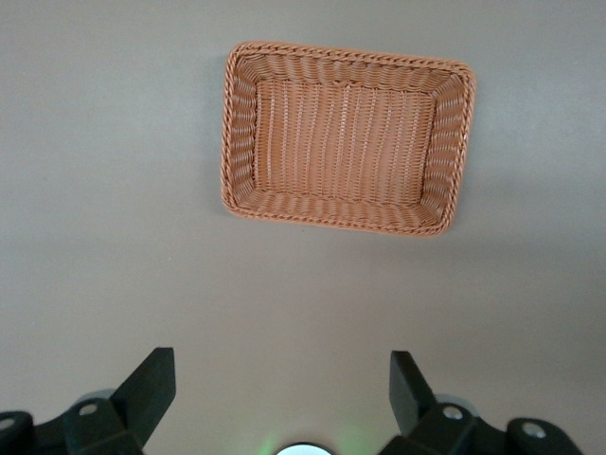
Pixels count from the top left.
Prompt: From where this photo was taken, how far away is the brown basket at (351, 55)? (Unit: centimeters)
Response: 49.4 cm

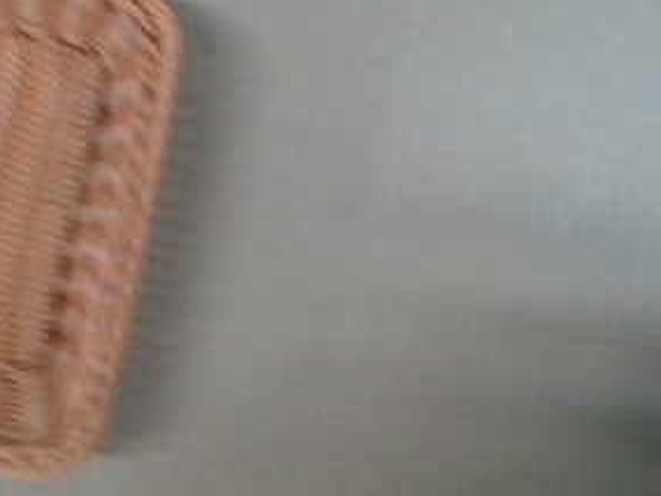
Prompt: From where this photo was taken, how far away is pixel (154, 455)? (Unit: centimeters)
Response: 49.3 cm

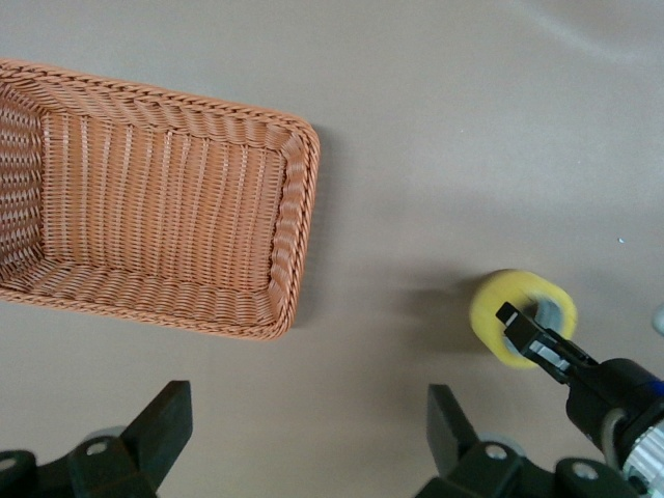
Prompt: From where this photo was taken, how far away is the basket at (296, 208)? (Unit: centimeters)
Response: 42.9 cm

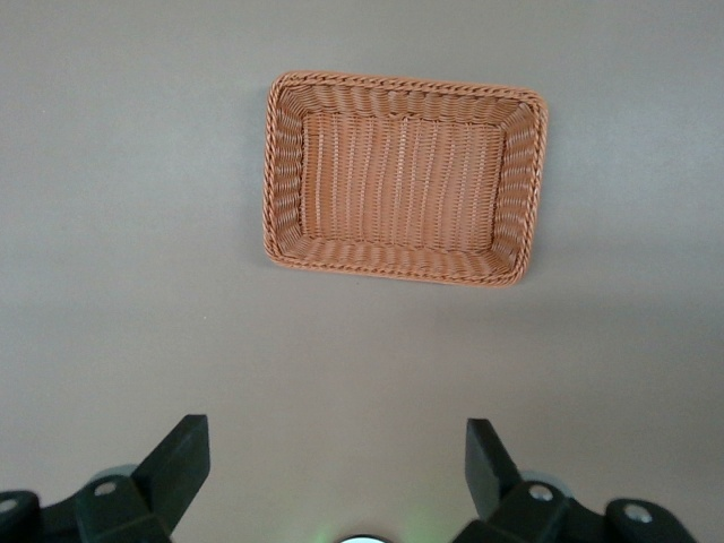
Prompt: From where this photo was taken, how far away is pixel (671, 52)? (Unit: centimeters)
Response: 56.1 cm

